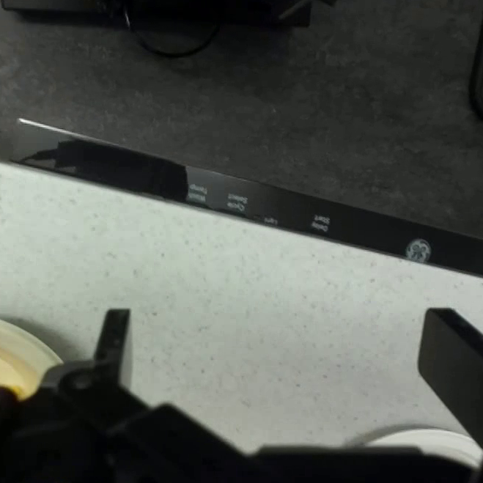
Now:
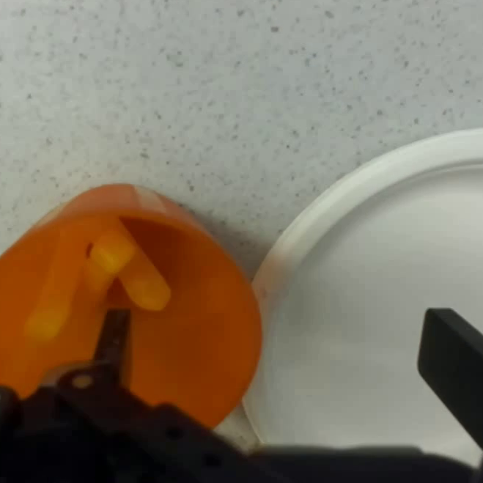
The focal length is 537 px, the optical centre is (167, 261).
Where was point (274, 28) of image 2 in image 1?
[299, 384]
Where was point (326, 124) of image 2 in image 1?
[329, 425]
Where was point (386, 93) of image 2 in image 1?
[360, 407]
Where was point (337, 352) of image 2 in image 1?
out of view
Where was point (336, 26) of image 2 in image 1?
[330, 380]
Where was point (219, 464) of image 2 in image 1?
on the gripper
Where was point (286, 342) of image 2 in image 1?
out of view
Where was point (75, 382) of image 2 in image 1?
on the gripper
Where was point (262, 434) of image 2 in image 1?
out of view
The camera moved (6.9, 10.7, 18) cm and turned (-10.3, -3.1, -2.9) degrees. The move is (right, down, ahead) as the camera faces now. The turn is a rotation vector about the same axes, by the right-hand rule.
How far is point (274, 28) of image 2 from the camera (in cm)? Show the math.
Match in image 1: (299, 384)
Lens distortion: small
Corrected for the turn = (299, 384) rotated by (10.3, 3.1, 2.9) degrees = (323, 294)
Shift in y = 294 - 28 = 266 px
Pixels from centre = 294 - 261 = 33 px
Depth = (focal length * move down - pixels from centre * move ahead) / shift = (537 * 10.7 - 33 * 18) / 266 = (5745.9 - 594) / 266 = 5151.9 / 266 = 19.4 cm
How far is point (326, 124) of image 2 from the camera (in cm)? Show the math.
Match in image 1: (329, 425)
Lens distortion: small
Corrected for the turn = (329, 425) rotated by (10.3, 3.1, 2.9) degrees = (348, 334)
Shift in y = 334 - 124 = 210 px
Pixels from centre = 334 - 261 = 73 px
Depth = (focal length * move down - pixels from centre * move ahead) / shift = (537 * 10.7 - 73 * 18) / 210 = (5745.9 - 1314) / 210 = 4431.9 / 210 = 21.1 cm
